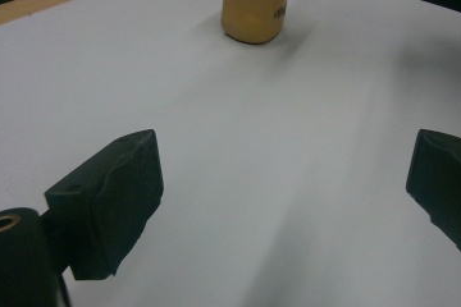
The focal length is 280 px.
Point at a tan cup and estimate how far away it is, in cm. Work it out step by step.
Location: (252, 17)
Edge pixels: (222, 21), (282, 21)
Span in the image = 282 - 222 = 60 px
Real span ≈ 6.9 cm
Distance from the camera = focal length · real span / span in the image = 280 · 6.9 / 60 = 32.2 cm
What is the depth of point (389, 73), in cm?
31.3
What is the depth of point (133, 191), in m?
0.077
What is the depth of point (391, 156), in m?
0.227
